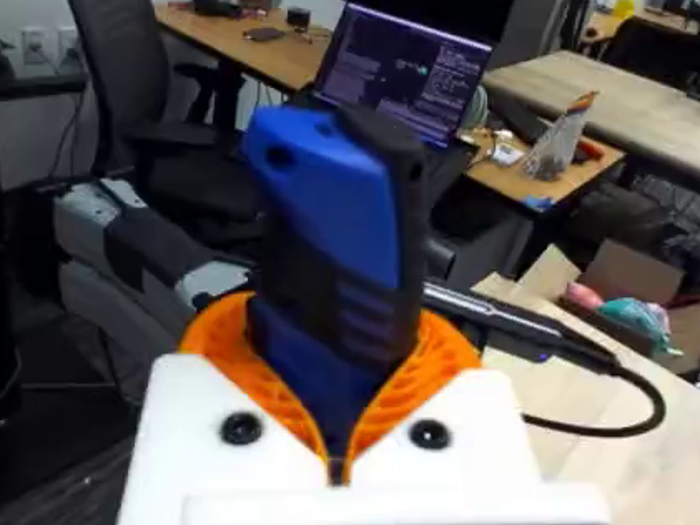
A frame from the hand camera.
1. distance camera the spot at pixel <634, 364>
Measure in feet. Just the number.
2.6
2. Where along the depth axis is the spot at pixel <680, 133>, counting from the camera in feet? Just the number.
6.9
3. What's the depth to the spot at pixel <98, 161> in feet? Just the number.
5.2
4. Ranking the spot at pixel <492, 107> and the spot at pixel <348, 78> by distance from the camera, which comes out farther?
spot at pixel <492, 107>
5. distance from camera to the spot at pixel <65, 377> in feet? Just the number.
5.5
6. Estimate the true distance between the spot at pixel <211, 155> and the spot at pixel <348, 78>. Measure in feet. Just the number.
2.5
7. What depth would a depth sensor at the camera report for the spot at pixel <211, 155> in feet? Just the number.
6.0
